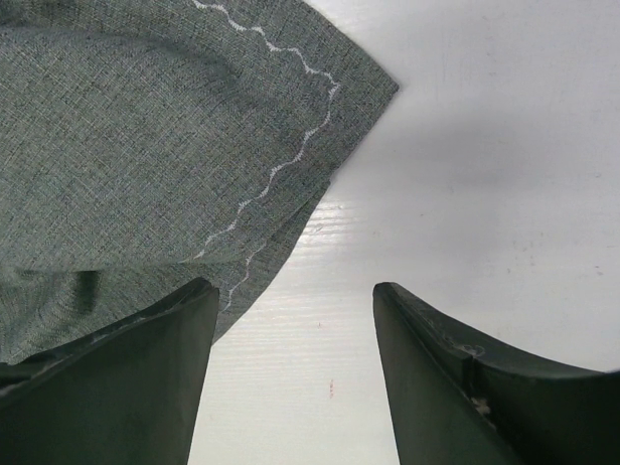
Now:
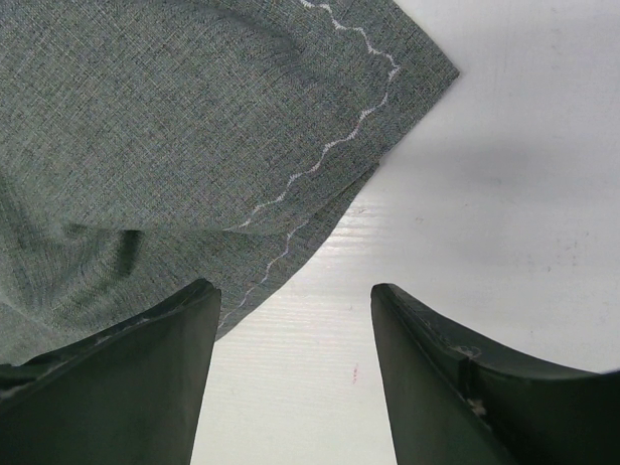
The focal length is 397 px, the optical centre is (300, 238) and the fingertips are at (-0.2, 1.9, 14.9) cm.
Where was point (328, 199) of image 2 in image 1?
[282, 222]
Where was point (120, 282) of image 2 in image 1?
[82, 320]
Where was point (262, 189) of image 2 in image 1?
[212, 219]
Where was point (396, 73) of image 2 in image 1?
[336, 91]
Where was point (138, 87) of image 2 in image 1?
[71, 126]
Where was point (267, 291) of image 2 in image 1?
[233, 316]
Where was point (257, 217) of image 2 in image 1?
[210, 248]
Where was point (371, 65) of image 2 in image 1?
[310, 86]
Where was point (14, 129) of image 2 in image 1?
out of view
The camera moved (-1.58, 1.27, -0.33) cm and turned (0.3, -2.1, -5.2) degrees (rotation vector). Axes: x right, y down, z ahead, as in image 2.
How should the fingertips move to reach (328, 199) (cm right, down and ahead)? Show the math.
In image 1: (282, 222)
Lens distortion: small
Corrected for the turn = (282, 222) rotated by (-0.3, 2.1, 5.2) degrees = (298, 223)
Shift in x = 298 - 328 = -30 px
Pixels from centre = 298 - 300 = -2 px
Depth = (focal length * move right - pixels from centre * move ahead) / shift = (397 * (-1.58) - (-2) * (-0.33)) / (-30) = (-627.26 - 0.66) / (-30) = -627.92 / (-30) = 20.9 cm
Right of the camera = (x - centre x) * depth / focal length = (328 - 300) * 20.9 / 397 = 1.5 cm
Down from the camera = (y - centre y) * depth / focal length = (199 - 238) * 20.9 / 397 = -2.1 cm
Offset = (right, down, depth) - fingertips = (1.5, -2.1, 20.9) - (-0.2, 1.9, 14.9) = (1.7, -4.0, 6.0) cm
Would the fingertips close on that exact spot? no
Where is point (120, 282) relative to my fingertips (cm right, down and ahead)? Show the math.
In image 1: (82, 320)
Lens distortion: small
Corrected for the turn = (82, 320) rotated by (-0.3, 2.1, 5.2) degrees = (94, 301)
Shift in x = 94 - 120 = -26 px
Pixels from centre = 94 - 300 = -206 px
Depth = (focal length * move right - pixels from centre * move ahead) / shift = (397 * (-1.58) - (-206) * (-0.33)) / (-26) = (-627.26 - 67.98) / (-26) = -695.24 / (-26) = 26.7 cm
Right of the camera = (x - centre x) * depth / focal length = (120 - 300) * 26.7 / 397 = -12.1 cm
Down from the camera = (y - centre y) * depth / focal length = (282 - 238) * 26.7 / 397 = 3.0 cm
Offset = (right, down, depth) - fingertips = (-12.1, 3.0, 26.7) - (-0.2, 1.9, 14.9) = (-11.9, 1.1, 11.8) cm
Would the fingertips close on that exact spot? no
